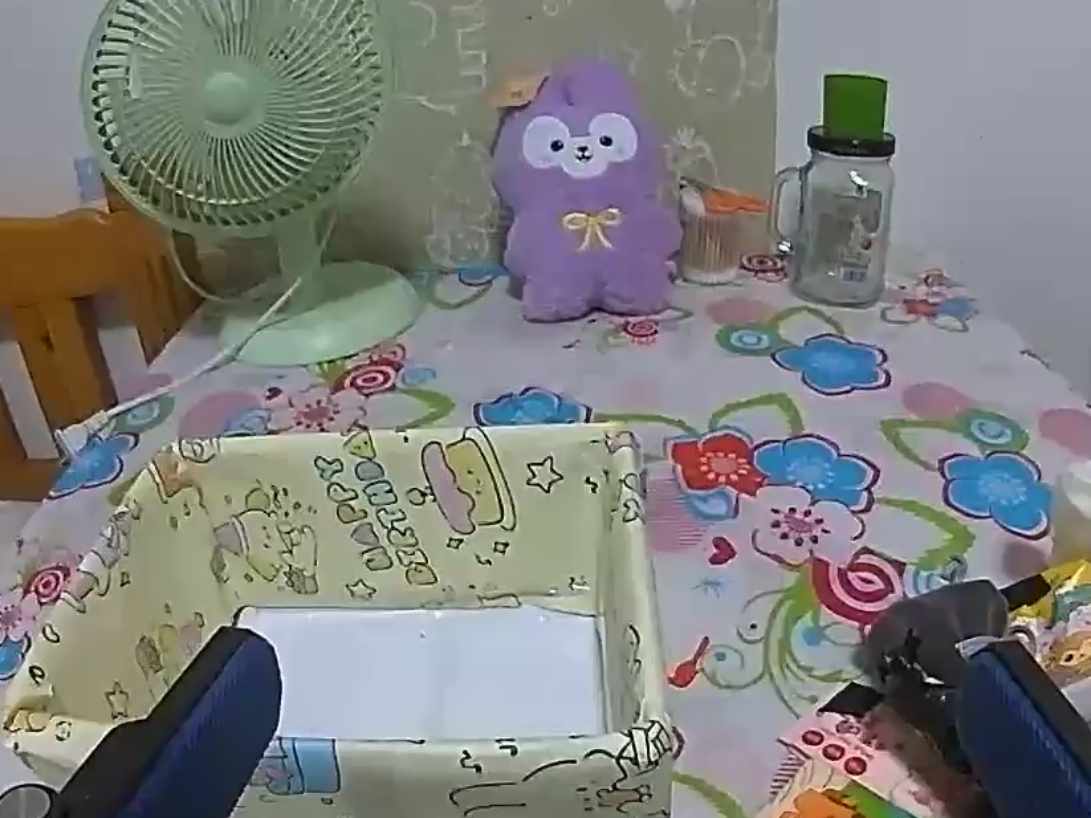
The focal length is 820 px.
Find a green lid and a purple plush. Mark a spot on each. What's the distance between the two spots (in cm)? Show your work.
Green lid: at (853, 100), depth ≈ 59.0 cm
Purple plush: at (579, 171), depth ≈ 62.4 cm
Offset across the image ≈ 22.1 cm
Depth offset = 62.4 − 59.0 = 3.4 cm
Straight-line distance = √(offset across the image² + depth offset²) = √(22.1² + 3.4²) = 22.4 cm
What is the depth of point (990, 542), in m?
0.392
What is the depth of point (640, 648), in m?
0.214
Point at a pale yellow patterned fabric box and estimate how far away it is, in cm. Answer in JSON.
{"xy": [440, 513], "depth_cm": 32.4}
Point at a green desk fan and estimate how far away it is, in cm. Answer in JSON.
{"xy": [233, 64], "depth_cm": 44.2}
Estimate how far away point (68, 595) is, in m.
0.223
